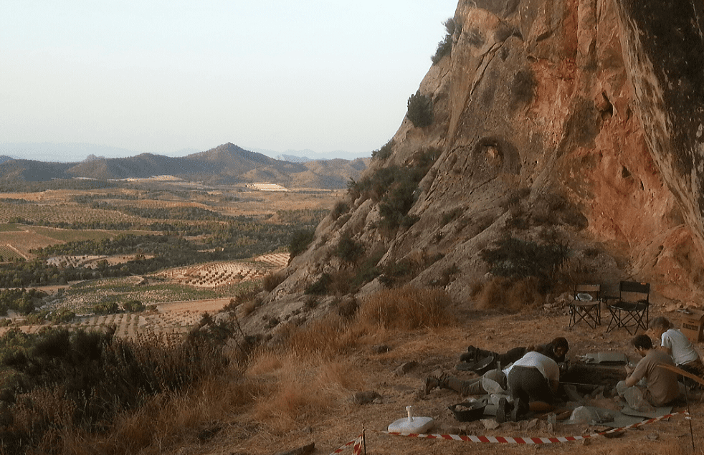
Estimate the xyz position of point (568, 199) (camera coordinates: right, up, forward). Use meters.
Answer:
(4.93, 0.63, 13.91)

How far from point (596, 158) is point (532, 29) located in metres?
3.87

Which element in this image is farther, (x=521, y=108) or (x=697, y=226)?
(x=521, y=108)

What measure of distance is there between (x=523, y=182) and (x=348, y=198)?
12813 millimetres

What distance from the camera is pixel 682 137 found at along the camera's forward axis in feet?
13.7

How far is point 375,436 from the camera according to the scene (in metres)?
5.78

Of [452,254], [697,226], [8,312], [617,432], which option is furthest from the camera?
[8,312]

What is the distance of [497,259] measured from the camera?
1268 centimetres

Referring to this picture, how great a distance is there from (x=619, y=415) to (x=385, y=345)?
3952mm

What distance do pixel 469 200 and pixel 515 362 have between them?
1082 cm

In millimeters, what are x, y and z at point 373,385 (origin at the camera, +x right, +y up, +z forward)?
(262, -1941, 7536)

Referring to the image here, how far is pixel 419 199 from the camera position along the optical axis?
66.0 feet

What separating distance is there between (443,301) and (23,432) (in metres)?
6.86

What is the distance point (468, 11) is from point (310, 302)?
1094 centimetres

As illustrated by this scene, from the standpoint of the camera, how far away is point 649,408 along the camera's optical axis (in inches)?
231

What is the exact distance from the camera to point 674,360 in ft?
21.5

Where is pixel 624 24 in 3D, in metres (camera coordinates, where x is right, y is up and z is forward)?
(2.10, 1.56, 4.71)

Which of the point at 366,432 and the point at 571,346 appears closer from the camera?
the point at 366,432

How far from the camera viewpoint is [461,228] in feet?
53.5

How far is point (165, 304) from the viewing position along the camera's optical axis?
46934 millimetres

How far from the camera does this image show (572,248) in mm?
12606

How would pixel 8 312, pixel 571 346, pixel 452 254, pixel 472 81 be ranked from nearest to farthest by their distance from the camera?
pixel 571 346, pixel 452 254, pixel 472 81, pixel 8 312

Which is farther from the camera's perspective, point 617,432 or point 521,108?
point 521,108
